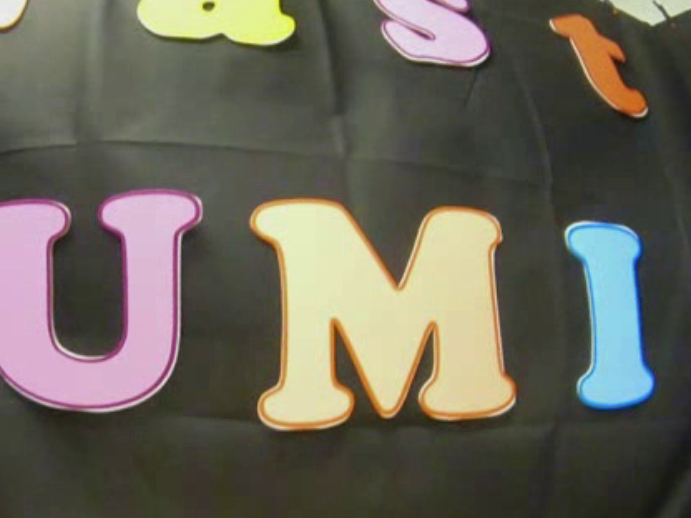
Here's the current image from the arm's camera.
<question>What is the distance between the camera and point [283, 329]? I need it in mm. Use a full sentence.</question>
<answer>Point [283, 329] appears at a camera distance of 613 mm.</answer>
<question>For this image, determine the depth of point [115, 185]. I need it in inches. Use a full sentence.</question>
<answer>From where the picture was taken, point [115, 185] is about 23.7 in away.</answer>
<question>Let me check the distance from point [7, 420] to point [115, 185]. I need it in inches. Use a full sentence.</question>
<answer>The distance from point [7, 420] to point [115, 185] is 14.7 in.</answer>
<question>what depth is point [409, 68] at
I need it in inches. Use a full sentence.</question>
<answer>From where the picture was taken, point [409, 68] is about 30.1 in away.</answer>
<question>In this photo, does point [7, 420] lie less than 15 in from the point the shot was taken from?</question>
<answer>no</answer>
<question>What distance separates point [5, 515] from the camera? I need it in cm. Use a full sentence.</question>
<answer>Point [5, 515] sits 50.8 cm from the camera.</answer>
